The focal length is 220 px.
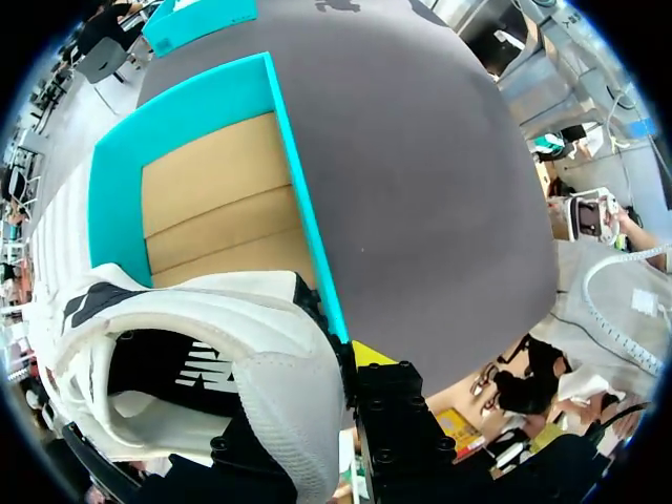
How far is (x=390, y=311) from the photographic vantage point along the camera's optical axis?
1.116ft

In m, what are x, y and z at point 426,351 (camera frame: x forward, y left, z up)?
(0.350, -0.167, -0.169)

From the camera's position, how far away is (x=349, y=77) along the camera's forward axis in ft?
1.08

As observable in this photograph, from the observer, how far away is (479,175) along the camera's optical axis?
360mm

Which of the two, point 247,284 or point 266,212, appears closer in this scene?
point 247,284

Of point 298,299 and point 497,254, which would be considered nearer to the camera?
point 298,299

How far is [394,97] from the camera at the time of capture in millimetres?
338

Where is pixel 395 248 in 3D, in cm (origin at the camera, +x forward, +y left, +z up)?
(34.0, -9.6, 1.4)

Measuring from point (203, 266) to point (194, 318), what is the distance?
28.3 centimetres

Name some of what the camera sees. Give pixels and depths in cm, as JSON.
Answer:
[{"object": "bare brown cardboard floor", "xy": [221, 210], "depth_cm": 30.3}]

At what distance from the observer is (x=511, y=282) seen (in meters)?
0.37

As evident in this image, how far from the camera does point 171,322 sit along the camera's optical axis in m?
0.06

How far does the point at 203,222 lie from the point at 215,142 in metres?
0.14

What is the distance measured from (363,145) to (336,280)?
22.5cm

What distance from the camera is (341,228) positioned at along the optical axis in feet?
1.08

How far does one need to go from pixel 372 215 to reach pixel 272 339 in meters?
0.29

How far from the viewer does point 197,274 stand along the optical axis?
0.30m

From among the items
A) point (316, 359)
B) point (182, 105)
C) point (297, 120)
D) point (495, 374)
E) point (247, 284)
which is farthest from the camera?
point (495, 374)
